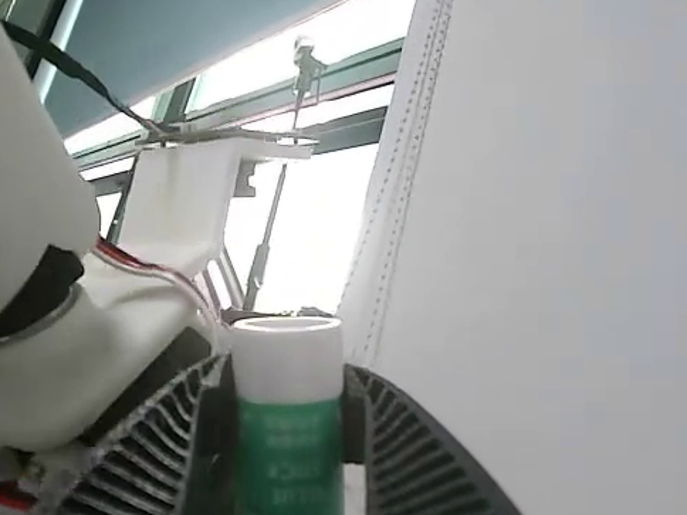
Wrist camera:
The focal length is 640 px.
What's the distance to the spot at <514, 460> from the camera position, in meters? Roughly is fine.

0.55 meters.

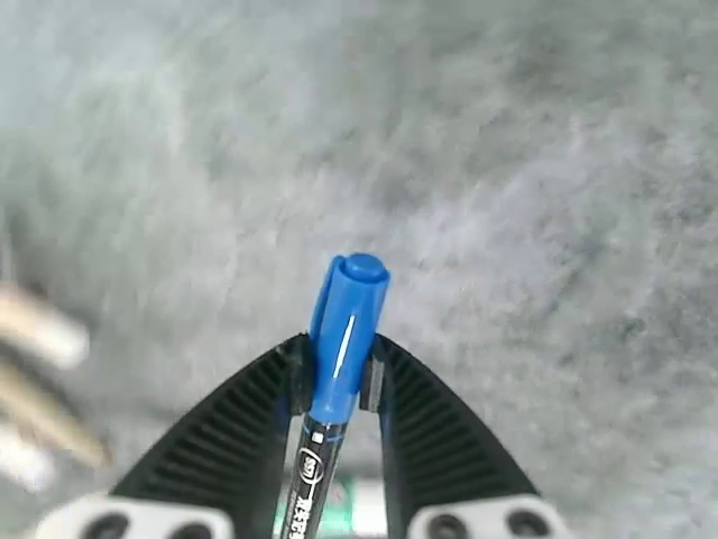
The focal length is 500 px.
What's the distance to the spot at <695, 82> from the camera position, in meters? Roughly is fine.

0.14 meters.

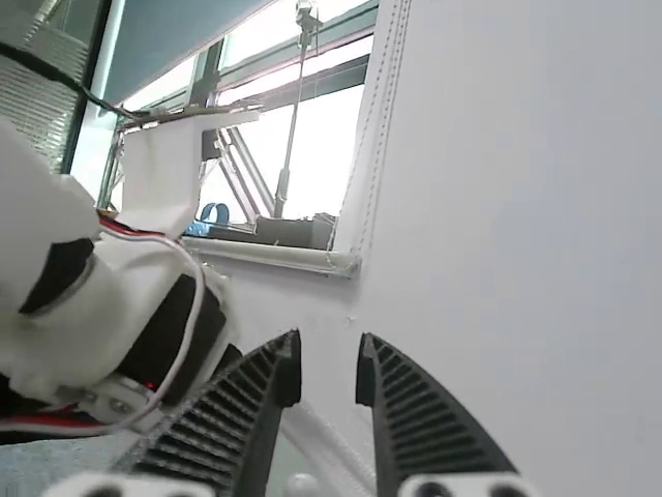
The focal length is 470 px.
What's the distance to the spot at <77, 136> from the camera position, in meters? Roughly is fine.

2.24 meters.

